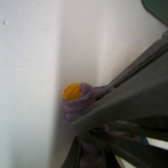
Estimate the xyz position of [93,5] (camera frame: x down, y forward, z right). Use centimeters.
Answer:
(-7.6, 9.5, 1.0)

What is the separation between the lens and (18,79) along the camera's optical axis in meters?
0.072

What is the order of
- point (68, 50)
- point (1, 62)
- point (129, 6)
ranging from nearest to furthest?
point (1, 62) → point (68, 50) → point (129, 6)

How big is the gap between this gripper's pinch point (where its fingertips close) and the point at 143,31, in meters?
0.162

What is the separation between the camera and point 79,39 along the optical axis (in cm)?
9.1

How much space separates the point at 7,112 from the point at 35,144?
33mm

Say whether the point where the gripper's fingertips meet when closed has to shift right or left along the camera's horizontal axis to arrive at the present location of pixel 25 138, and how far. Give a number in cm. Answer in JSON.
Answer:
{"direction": "left", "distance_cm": 5.1}

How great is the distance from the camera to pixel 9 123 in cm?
7.2

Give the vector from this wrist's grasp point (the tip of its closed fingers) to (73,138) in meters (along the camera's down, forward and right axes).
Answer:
(0.004, 0.004, -0.015)

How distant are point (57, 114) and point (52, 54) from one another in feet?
0.165

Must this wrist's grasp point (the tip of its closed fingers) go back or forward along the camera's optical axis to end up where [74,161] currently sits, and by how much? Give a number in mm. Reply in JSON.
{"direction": "back", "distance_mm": 38}

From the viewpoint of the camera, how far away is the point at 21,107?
0.245 ft

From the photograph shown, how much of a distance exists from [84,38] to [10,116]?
8.7cm

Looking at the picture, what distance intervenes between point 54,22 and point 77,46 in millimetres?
26

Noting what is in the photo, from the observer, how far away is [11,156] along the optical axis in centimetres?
7.5

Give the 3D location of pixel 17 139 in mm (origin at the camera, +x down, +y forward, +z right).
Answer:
(40, 76, -50)

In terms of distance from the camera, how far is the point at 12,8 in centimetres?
6.6

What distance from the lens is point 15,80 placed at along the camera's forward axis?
7.1 centimetres

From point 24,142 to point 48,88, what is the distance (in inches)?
1.70

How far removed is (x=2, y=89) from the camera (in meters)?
0.068

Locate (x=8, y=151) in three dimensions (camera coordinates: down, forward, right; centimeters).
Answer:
(4.6, 7.4, -5.5)

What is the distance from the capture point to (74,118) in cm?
7.6

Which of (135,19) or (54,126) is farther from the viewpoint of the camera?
(135,19)

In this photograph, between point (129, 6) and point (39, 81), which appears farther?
point (129, 6)

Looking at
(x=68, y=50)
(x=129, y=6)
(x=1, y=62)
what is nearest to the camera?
(x=1, y=62)

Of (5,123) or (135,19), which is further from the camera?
(135,19)
